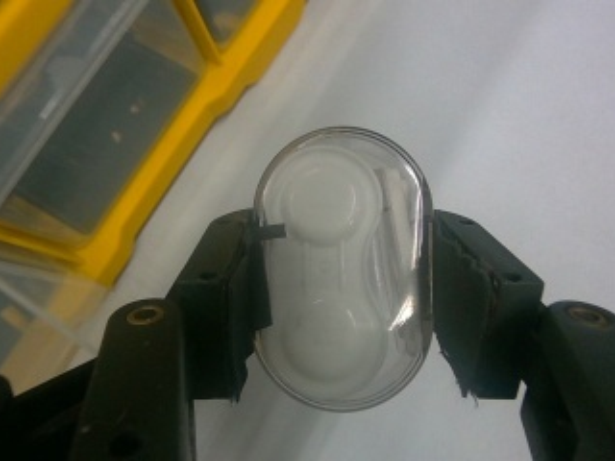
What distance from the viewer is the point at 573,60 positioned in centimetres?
22.1

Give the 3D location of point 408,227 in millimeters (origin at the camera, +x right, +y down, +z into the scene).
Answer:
(20, -1, 85)

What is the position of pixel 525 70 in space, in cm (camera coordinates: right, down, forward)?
(11.6, -8.6, 22.3)

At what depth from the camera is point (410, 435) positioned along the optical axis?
18.6 centimetres

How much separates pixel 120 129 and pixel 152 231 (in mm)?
61

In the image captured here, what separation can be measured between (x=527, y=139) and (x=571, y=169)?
0.084 feet

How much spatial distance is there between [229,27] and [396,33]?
0.095m

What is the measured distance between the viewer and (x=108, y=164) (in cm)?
18.8

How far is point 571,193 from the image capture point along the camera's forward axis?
20.4 centimetres

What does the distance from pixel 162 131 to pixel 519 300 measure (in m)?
0.189

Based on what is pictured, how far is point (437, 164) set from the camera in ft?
0.708

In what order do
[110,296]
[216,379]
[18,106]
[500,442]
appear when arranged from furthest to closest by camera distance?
1. [110,296]
2. [500,442]
3. [18,106]
4. [216,379]

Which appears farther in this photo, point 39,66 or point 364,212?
point 39,66

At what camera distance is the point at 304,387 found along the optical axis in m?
0.083

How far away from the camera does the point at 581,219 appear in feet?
0.658

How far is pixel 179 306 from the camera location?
0.065 metres

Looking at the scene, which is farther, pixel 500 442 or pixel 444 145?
pixel 444 145
